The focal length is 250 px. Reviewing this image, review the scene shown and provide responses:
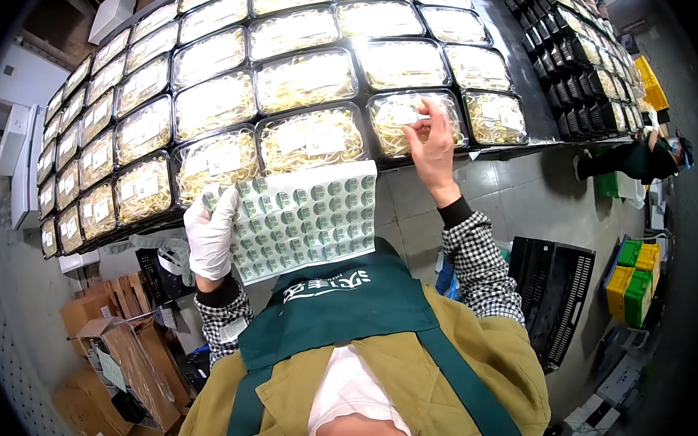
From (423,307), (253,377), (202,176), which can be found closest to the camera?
(253,377)

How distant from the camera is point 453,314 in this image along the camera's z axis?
1.025 ft

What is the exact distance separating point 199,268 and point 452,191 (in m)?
0.376

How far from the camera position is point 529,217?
1.491m

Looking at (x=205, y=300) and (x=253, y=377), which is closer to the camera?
(x=253, y=377)

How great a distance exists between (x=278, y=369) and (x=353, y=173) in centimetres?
23.3

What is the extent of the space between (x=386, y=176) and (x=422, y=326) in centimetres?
126.3

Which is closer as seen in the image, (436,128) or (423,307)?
(423,307)

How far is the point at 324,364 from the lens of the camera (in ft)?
0.715

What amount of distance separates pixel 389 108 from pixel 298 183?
0.783ft

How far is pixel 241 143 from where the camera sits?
395 mm

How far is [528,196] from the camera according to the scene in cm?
145.9

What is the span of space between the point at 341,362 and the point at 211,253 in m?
0.187

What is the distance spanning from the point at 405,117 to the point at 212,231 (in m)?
0.351

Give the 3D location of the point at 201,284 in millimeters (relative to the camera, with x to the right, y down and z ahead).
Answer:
(-185, 83, 266)

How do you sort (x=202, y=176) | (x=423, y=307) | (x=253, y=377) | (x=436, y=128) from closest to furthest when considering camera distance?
(x=253, y=377) → (x=423, y=307) → (x=436, y=128) → (x=202, y=176)

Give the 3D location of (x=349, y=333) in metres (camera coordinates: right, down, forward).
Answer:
(0.000, 0.123, 0.244)

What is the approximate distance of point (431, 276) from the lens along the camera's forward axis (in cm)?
154.1

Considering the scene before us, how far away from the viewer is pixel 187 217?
0.241 metres

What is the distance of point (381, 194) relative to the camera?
58.90 inches

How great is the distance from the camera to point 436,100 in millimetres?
414

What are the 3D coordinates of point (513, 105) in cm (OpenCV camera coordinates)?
(36.7, -25.5, 42.4)

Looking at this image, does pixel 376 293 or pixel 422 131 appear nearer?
pixel 376 293
